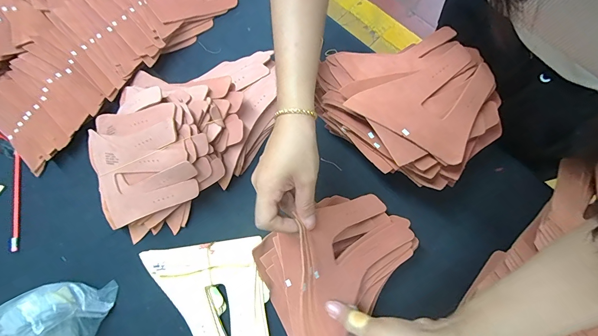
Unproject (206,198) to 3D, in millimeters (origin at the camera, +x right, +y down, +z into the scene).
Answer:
(-142, 47, 478)

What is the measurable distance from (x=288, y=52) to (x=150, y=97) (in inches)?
7.90

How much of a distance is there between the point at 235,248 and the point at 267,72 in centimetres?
27.0

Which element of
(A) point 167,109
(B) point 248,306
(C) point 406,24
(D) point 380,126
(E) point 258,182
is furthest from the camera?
(C) point 406,24

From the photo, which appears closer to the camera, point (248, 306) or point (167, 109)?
point (167, 109)

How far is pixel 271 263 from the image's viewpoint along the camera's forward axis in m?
0.416

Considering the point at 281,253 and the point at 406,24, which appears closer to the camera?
the point at 281,253

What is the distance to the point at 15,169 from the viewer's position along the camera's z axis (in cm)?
50.2

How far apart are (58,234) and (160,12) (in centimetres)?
39.0

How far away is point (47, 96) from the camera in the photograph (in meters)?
0.495

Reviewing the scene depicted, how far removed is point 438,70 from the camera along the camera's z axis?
38.9cm

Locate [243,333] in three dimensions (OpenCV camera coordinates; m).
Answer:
(-0.075, 0.224, 0.421)

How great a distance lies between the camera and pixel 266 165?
310 mm

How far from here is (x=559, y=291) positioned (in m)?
0.258

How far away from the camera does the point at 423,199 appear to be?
0.466 meters

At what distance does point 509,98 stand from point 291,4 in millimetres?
322

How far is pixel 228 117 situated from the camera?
436mm

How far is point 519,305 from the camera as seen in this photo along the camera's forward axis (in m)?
0.268

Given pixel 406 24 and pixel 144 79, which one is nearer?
pixel 144 79

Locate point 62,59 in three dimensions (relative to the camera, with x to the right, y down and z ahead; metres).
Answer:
(-0.374, -0.172, 0.493)

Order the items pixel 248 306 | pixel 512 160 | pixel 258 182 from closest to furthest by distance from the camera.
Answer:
pixel 258 182, pixel 248 306, pixel 512 160

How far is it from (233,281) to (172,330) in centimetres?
11.3

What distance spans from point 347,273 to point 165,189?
264 millimetres
